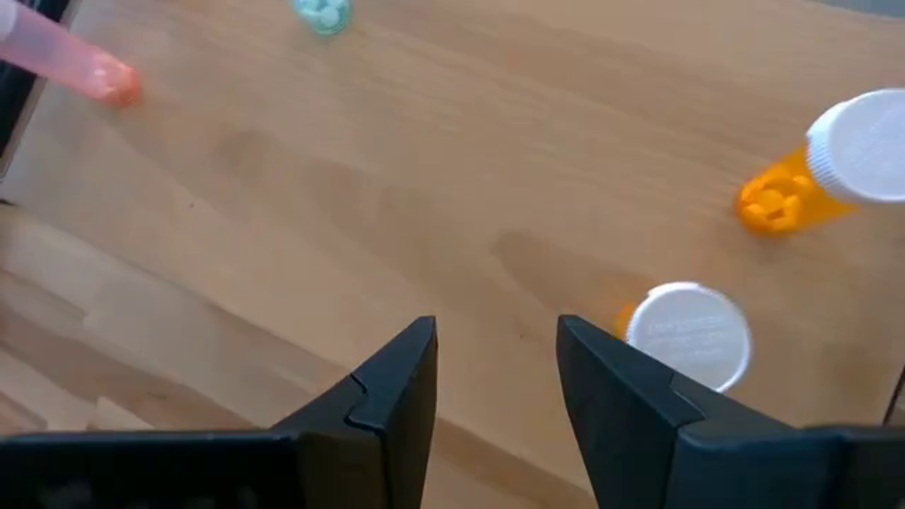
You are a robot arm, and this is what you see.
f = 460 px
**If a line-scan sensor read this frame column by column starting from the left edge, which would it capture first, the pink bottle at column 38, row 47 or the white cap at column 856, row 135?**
the pink bottle

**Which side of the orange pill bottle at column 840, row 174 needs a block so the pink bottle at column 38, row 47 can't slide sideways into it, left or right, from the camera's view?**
left

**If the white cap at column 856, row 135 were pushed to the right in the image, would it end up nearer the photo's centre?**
no

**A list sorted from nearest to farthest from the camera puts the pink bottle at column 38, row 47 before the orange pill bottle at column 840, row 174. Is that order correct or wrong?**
wrong

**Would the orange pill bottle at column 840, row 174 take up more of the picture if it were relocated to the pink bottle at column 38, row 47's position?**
no

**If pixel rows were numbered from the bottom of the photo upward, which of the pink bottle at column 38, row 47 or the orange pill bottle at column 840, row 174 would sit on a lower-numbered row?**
the orange pill bottle

